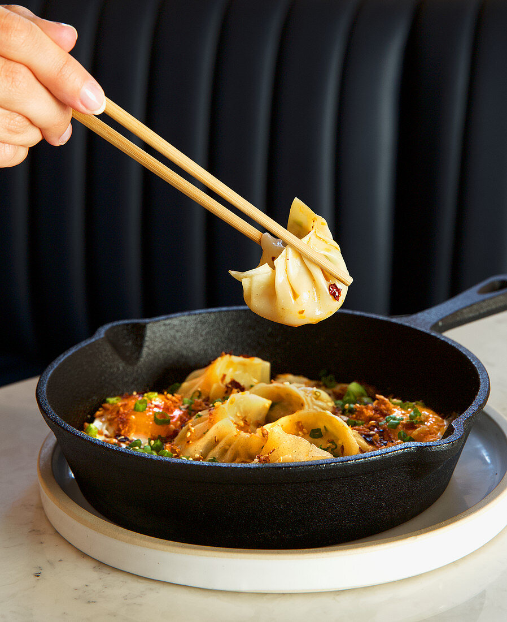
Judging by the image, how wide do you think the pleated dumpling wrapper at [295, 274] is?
Around 4.9 cm.
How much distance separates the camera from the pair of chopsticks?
Around 36.4 cm.
